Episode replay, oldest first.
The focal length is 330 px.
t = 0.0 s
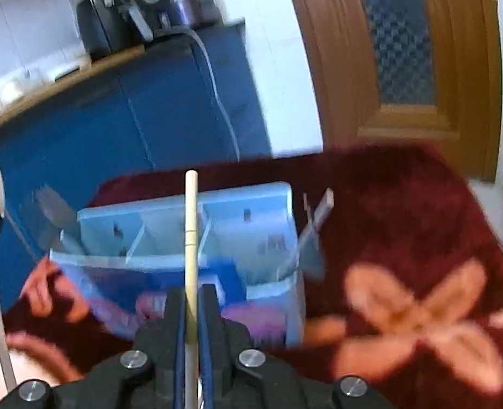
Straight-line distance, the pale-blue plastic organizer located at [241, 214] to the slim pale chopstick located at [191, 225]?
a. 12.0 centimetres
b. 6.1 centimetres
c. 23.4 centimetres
a

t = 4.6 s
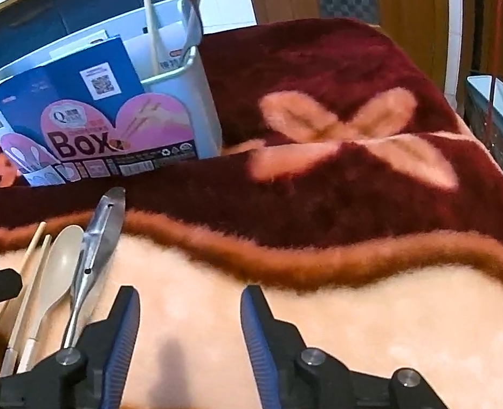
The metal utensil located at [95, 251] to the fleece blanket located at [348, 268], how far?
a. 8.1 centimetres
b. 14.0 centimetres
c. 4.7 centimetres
b

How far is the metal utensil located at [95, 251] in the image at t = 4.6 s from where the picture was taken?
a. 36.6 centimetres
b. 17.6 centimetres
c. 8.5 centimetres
b

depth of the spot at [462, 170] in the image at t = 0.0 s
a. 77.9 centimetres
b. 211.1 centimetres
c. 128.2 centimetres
c

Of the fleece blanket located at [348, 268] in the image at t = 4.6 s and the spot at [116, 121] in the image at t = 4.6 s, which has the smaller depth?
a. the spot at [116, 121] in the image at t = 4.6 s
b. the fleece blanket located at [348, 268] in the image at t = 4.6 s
b

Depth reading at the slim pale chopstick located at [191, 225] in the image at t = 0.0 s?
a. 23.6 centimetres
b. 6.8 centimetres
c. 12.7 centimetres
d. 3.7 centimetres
c

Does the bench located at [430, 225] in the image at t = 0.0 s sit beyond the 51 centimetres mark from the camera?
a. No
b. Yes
a

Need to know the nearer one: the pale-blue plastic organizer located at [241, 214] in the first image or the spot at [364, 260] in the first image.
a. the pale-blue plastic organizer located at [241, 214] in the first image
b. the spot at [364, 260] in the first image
a

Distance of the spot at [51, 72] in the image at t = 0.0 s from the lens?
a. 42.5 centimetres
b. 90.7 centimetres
b

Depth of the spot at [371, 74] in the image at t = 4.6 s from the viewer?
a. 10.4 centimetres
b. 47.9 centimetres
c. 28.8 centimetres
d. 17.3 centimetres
c

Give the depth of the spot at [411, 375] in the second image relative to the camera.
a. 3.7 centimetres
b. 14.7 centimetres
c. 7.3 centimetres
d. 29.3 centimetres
c

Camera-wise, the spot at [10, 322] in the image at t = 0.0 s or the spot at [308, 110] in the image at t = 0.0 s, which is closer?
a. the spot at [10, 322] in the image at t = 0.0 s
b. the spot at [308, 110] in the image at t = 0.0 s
a

